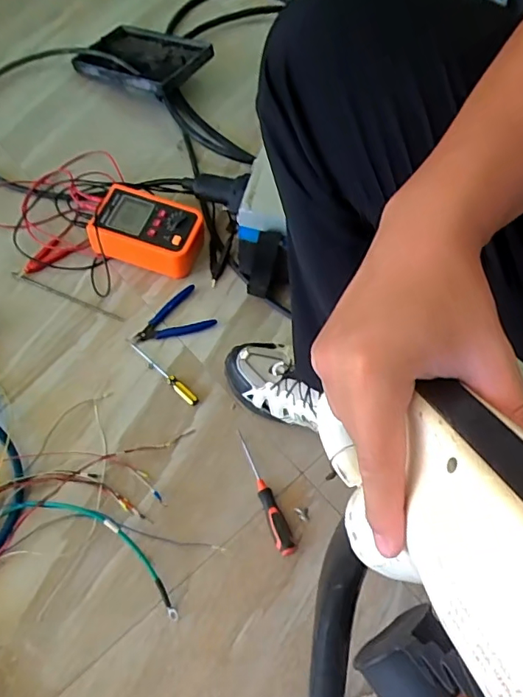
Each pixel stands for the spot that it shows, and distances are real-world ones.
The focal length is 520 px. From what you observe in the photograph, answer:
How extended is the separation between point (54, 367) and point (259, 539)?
15.13 inches

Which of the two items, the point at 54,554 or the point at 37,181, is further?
the point at 37,181

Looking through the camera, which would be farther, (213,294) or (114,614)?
(213,294)

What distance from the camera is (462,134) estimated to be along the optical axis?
26.7cm

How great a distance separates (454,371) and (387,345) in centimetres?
3.7

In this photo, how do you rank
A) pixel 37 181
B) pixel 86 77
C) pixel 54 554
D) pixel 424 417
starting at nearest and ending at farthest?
1. pixel 424 417
2. pixel 54 554
3. pixel 37 181
4. pixel 86 77

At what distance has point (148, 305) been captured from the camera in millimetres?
817

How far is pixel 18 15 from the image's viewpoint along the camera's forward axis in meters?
1.026

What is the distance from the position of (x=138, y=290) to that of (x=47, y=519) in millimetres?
367

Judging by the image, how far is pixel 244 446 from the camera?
70.7 cm

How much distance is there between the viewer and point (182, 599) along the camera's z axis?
0.623 metres

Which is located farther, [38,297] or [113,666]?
[38,297]

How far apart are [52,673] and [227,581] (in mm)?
212

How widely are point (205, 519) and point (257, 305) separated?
32.4cm

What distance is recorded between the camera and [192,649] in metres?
0.601

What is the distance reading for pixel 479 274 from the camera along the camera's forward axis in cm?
24.5

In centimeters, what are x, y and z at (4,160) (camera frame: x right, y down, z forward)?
(-45.9, -33.5, 93.0)

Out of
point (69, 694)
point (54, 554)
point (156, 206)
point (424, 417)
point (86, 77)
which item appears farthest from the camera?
point (86, 77)

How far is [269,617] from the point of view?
24.24 inches

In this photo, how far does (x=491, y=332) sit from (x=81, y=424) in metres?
0.611

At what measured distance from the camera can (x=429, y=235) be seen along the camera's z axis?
0.248 m

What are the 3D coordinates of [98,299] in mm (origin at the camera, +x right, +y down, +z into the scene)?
(-253, -76, 810)

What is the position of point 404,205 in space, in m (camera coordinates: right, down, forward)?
(0.073, -0.073, 0.268)
